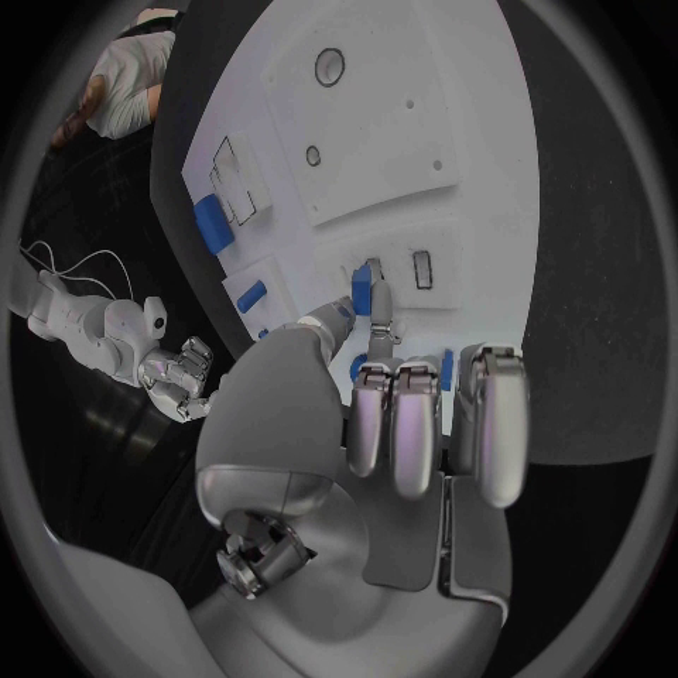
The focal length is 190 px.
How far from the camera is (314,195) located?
12.6cm

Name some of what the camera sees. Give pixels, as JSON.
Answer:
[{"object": "board", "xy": [425, 129]}]

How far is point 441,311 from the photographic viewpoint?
0.135 metres

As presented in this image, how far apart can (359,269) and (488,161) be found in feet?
0.343

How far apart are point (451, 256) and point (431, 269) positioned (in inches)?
0.59

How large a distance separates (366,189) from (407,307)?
0.074 metres

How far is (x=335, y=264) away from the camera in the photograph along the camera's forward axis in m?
0.154

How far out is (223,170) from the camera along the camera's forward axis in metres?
0.139

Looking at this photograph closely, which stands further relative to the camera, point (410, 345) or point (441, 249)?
point (410, 345)

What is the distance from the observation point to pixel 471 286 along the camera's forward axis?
0.113m

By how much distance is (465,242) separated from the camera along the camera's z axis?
101mm

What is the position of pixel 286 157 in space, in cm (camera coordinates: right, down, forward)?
(-4.6, -11.6, 12.4)

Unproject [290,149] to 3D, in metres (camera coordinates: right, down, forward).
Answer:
(-0.040, -0.113, 0.114)

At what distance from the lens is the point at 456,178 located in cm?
8.0

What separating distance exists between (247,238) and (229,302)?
0.166 m

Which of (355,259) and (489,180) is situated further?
(355,259)

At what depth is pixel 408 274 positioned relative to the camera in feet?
0.414

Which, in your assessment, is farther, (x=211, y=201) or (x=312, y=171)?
(x=211, y=201)
